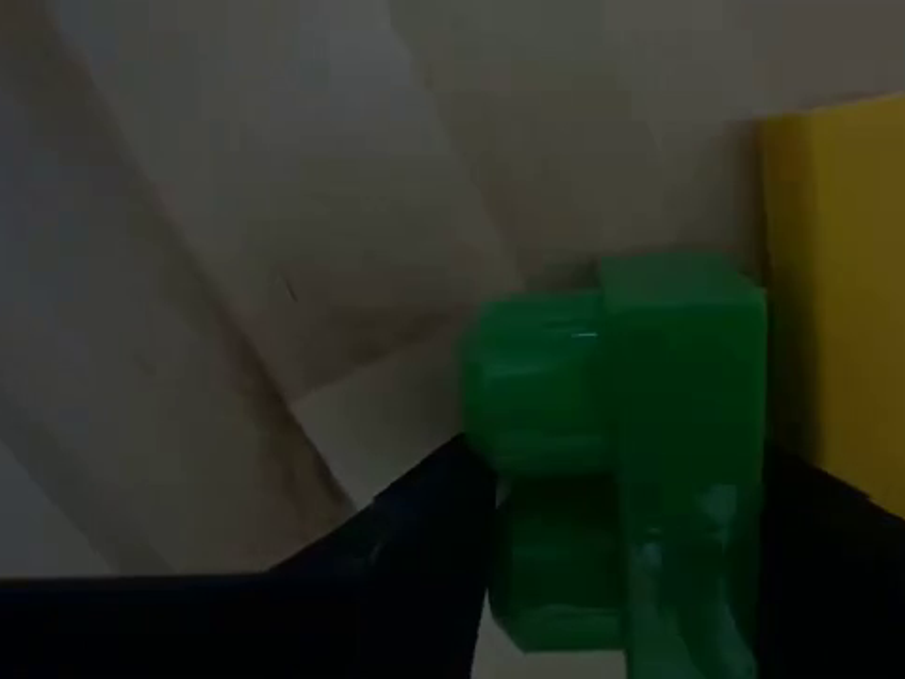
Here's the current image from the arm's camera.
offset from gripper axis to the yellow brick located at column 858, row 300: right by 3.4 cm, up by 3.1 cm
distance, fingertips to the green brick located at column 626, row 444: 3.2 cm
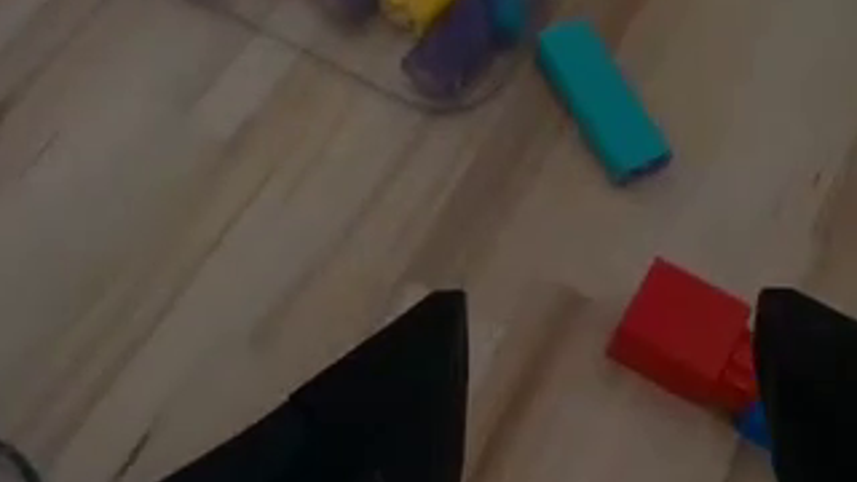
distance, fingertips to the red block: 18.9 cm
